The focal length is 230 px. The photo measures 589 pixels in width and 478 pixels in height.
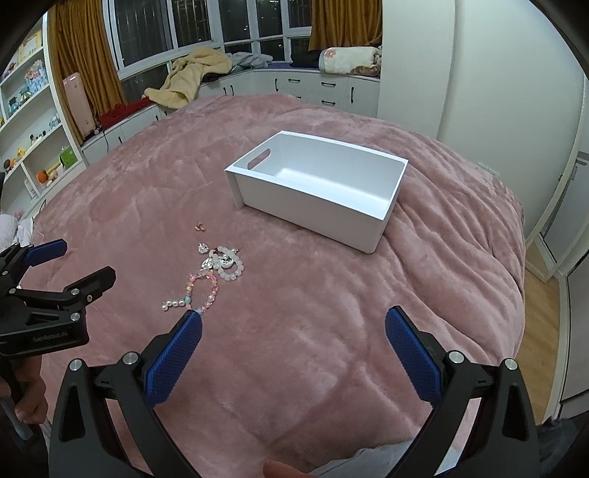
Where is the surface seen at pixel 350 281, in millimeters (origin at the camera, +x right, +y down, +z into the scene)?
(82, 56, 327)

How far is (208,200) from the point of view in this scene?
473 millimetres

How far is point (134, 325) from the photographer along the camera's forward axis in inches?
12.04

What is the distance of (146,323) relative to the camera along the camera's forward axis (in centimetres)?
31.1

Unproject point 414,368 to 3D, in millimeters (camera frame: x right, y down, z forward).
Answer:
(49, 52, 74)

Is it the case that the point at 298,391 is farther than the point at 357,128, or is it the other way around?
the point at 357,128

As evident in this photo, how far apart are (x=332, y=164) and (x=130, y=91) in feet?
7.63

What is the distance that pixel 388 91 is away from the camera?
976 mm

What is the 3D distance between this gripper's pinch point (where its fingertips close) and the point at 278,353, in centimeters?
17.6

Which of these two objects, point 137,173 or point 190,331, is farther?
point 137,173

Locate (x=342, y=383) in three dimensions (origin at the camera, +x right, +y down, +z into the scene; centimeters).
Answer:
(5.7, 17.0, 23.4)

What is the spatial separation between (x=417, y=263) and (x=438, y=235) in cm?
9.2

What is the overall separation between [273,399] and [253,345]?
80 millimetres

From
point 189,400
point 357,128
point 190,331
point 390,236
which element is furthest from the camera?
point 357,128

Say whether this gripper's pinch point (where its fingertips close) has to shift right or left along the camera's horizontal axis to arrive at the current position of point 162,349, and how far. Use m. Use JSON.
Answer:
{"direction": "left", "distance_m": 0.054}

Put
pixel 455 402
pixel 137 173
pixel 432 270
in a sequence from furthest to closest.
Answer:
1. pixel 137 173
2. pixel 432 270
3. pixel 455 402

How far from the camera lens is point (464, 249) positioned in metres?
0.33

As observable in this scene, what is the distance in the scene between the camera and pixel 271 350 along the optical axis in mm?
272

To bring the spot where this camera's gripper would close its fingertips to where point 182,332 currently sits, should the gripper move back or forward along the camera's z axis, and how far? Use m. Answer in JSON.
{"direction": "back", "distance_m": 0.044}

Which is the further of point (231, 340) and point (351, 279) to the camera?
point (351, 279)

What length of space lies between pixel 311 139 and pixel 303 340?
386mm

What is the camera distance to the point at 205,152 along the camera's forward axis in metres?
0.59

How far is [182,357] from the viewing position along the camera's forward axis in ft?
0.27

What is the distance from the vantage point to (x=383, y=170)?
0.40m

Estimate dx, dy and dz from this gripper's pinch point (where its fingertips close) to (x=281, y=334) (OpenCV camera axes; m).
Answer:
(-0.020, 0.084, 0.157)

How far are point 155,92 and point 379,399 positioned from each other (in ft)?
6.94

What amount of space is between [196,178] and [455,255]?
60.0 cm
